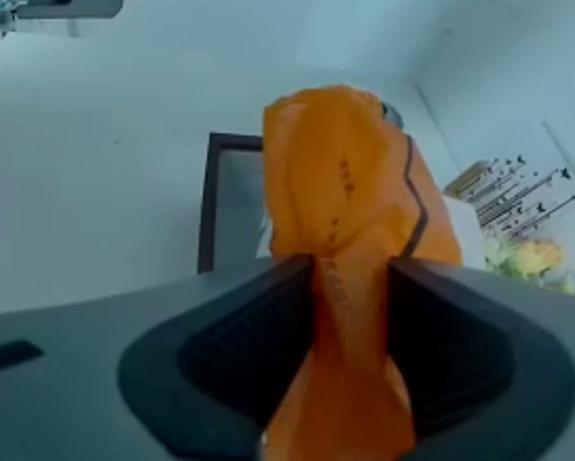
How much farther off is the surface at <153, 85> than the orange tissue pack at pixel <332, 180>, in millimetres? Approx. 222 millimeters
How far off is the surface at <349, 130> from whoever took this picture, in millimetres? Approx. 109 millimeters
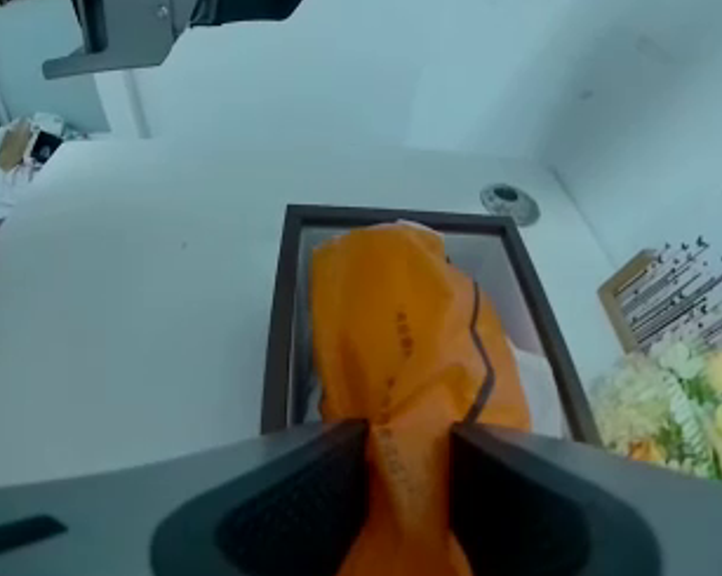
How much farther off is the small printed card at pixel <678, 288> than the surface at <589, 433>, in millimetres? Approx. 89 millimeters
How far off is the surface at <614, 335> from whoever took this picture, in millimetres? Approx. 256 millimeters
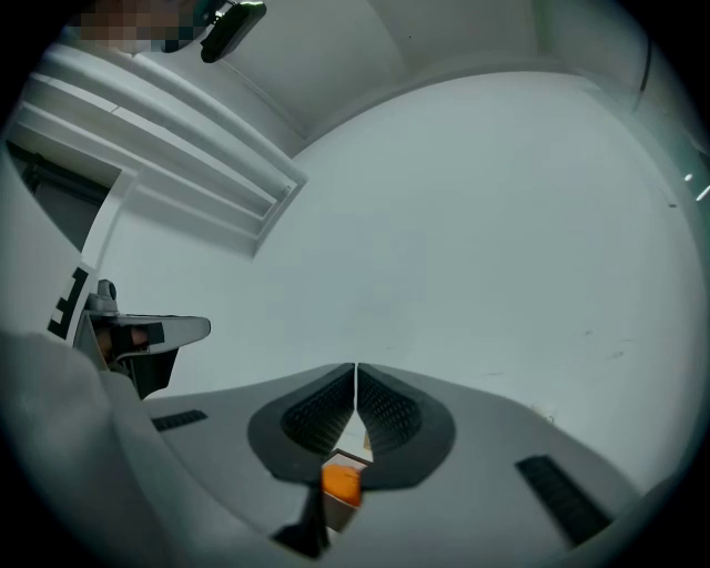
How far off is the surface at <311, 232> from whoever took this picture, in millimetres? Approx. 744 millimeters
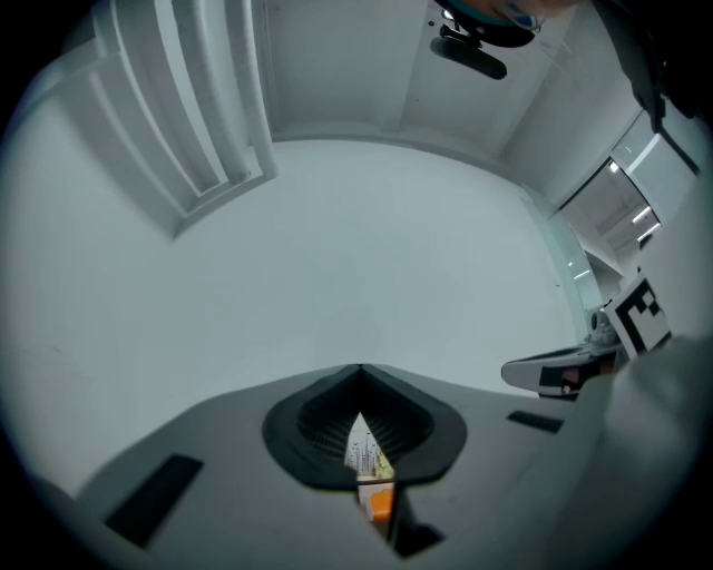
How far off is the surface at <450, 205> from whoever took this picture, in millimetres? Approx. 790 millimeters
